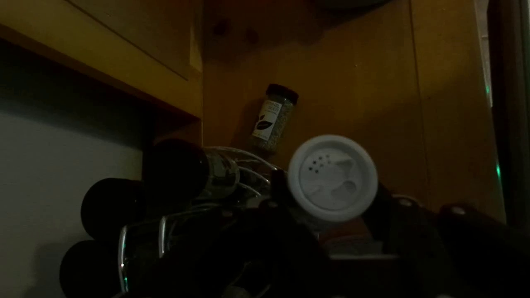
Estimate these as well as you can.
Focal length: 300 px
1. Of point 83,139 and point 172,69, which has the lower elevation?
point 172,69
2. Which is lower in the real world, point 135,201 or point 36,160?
point 36,160
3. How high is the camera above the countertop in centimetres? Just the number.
42.3
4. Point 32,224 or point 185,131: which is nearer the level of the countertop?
point 185,131
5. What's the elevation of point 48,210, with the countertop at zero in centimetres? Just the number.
14.6
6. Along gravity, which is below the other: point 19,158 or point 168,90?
point 168,90
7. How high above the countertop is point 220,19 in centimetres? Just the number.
0.0
